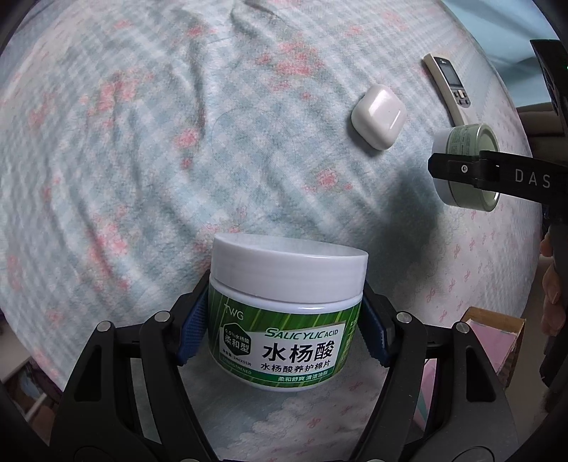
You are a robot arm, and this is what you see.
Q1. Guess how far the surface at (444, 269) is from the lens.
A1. Around 18.3cm.

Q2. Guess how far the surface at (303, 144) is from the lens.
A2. Around 14.8cm.

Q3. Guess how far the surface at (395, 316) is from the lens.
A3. Around 7.4cm.

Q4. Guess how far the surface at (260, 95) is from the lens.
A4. Around 14.0cm.

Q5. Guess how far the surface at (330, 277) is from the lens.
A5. Around 7.1cm.

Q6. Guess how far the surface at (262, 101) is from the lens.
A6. Around 14.1cm.

